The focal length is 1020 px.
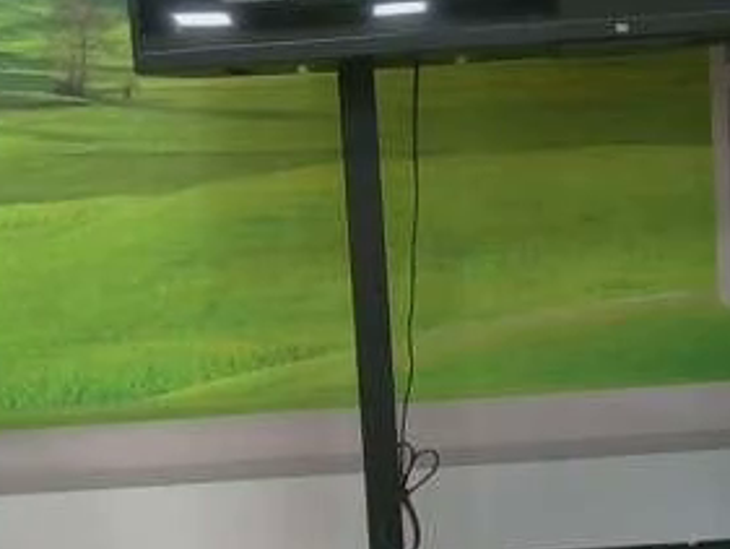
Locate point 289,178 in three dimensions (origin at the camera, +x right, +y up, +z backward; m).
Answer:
(-0.095, 0.116, -1.296)

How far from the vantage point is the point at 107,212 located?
1.307 m

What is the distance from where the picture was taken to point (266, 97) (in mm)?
1297

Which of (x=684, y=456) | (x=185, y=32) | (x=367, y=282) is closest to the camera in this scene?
(x=185, y=32)

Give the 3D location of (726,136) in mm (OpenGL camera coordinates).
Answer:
(438, 165, -1270)

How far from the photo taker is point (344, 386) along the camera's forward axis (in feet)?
4.216

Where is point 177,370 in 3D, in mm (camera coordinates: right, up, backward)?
(-240, -124, -1297)

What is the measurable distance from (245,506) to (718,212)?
2.283 ft

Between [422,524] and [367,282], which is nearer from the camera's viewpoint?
[367,282]

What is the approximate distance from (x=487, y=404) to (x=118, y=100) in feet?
1.964

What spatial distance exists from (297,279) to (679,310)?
0.477 meters

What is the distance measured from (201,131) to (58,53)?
0.204m

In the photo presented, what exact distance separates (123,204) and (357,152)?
336 mm

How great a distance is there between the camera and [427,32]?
103.9 cm

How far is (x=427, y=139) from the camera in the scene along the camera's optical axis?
4.227 feet

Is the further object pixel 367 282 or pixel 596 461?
pixel 596 461

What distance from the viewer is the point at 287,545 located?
128.4 cm

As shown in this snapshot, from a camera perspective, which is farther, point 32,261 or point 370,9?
point 32,261

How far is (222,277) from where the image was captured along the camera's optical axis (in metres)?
1.297

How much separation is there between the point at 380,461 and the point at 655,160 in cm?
50.4

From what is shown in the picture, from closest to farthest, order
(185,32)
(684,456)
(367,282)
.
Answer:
(185,32)
(367,282)
(684,456)

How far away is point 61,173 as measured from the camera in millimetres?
1312

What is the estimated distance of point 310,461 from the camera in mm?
1285
